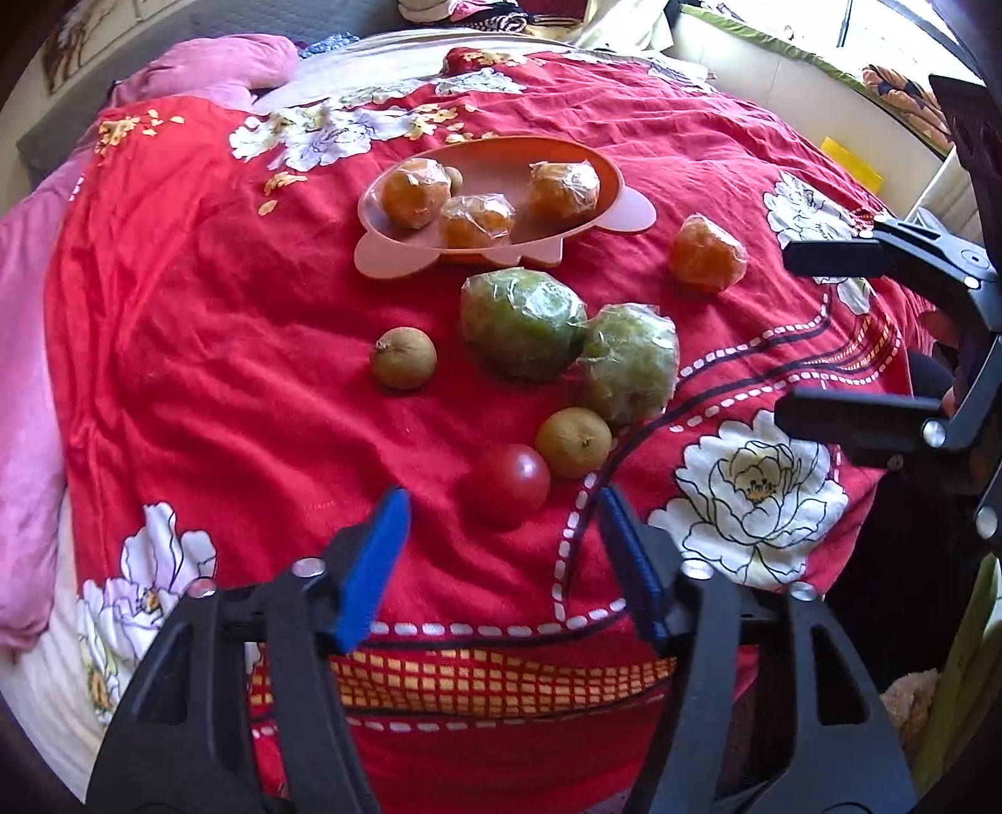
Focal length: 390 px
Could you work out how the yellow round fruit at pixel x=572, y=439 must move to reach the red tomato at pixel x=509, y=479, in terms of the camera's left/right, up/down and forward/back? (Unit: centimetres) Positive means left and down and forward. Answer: [2.2, 1.3, -0.7]
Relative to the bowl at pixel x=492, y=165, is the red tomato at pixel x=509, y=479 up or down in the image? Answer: down
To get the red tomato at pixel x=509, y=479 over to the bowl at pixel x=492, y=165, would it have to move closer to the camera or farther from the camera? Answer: farther
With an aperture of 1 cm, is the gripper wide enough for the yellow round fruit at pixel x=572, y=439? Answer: No.
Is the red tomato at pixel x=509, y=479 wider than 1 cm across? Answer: Yes.
